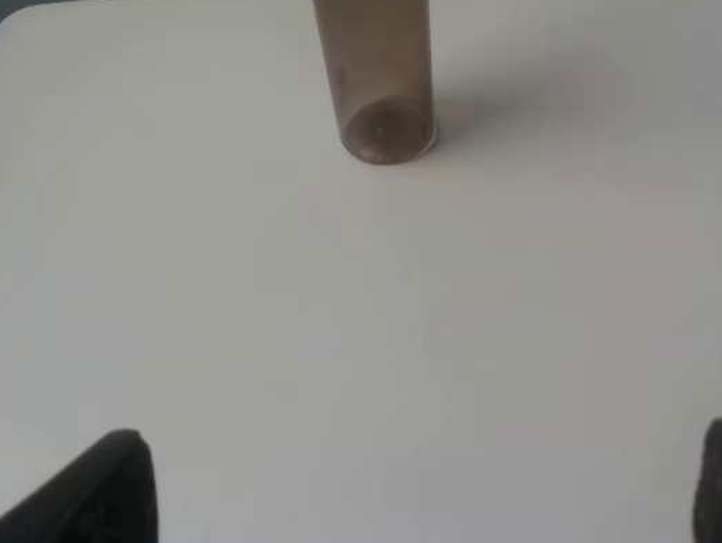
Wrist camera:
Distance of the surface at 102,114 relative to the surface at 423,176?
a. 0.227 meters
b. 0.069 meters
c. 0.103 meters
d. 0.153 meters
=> a
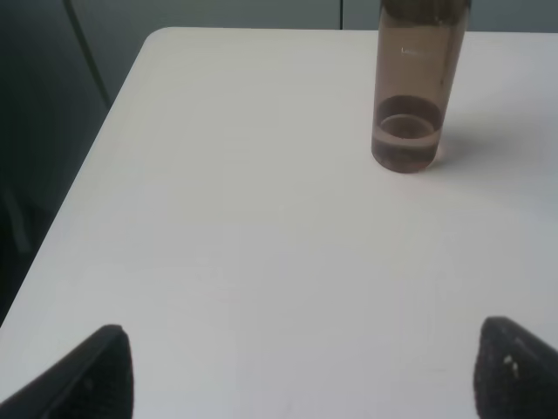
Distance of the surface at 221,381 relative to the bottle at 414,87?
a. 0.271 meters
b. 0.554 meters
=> a
